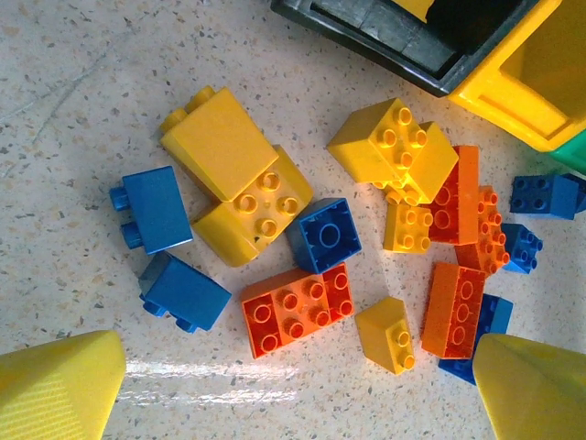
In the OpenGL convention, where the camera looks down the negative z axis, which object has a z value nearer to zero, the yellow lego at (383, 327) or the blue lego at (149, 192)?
the blue lego

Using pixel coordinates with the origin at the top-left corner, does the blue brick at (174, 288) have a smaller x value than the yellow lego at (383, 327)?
yes

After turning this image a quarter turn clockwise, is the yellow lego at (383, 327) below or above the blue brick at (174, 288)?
below

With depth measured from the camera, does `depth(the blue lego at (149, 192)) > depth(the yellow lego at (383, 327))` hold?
no

